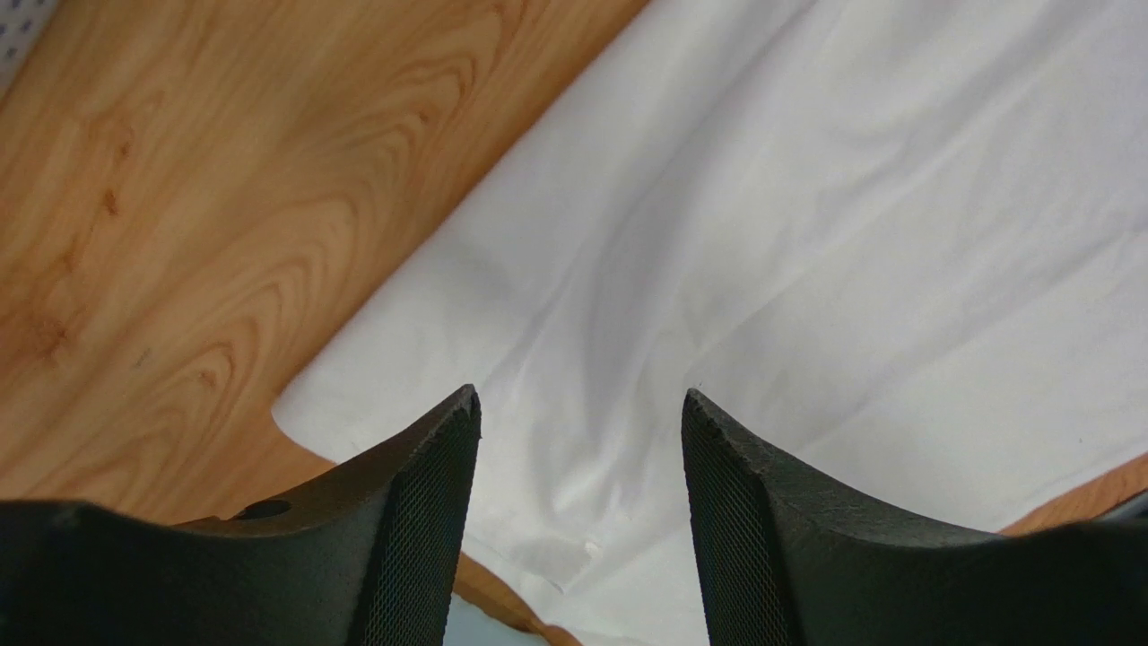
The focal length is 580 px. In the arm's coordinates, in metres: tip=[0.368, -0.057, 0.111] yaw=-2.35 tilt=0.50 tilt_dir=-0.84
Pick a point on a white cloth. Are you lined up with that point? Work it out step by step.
White cloth: at (807, 221)
Where the gripper would land: (573, 285)
Offset right in the image ≈ 0.096 m
Offset up in the image ≈ 0.027 m
Image right, in the arm's axes = (cos(yaw), sin(yaw)) = (cos(-2.35), sin(-2.35)) = (-0.703, -0.711)
Image up, in the arm's axes = (-sin(yaw), cos(yaw)) = (0.711, -0.703)
Move = offset right × image right + offset up × image up = 0.096 × (-0.703, -0.711) + 0.027 × (0.711, -0.703) = (-0.048, -0.087) m
New position = tip + move = (0.368, -0.057) + (-0.048, -0.087) = (0.320, -0.144) m
Distance to move = √((-0.048)² + (-0.087)²) = 0.099 m
Lined up (within 0.02 m)? 0.099 ≥ 0.02, so no
